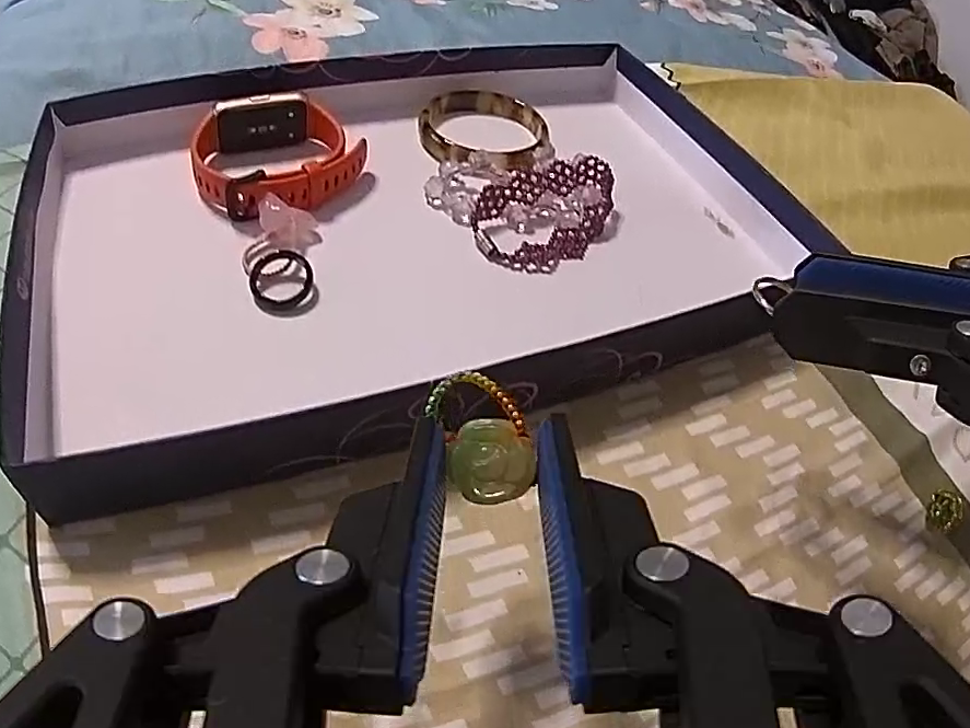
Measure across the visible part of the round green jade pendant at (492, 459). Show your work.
Real span ≈ 1.6 cm
Endpoints: (492, 419), (492, 504)
Apparent span = 504 - 419 = 85 px
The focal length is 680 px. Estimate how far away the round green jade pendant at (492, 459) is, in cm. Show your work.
Distance from the camera = focal length × real span / apparent span = 680 × 1.6 / 85 = 12.8 cm
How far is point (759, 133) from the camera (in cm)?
37.3
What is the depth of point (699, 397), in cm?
22.1
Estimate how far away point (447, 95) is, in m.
0.324
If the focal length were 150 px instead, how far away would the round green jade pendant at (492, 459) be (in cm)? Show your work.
Distance from the camera = focal length × real span / apparent span = 150 × 1.6 / 85 = 2.8 cm
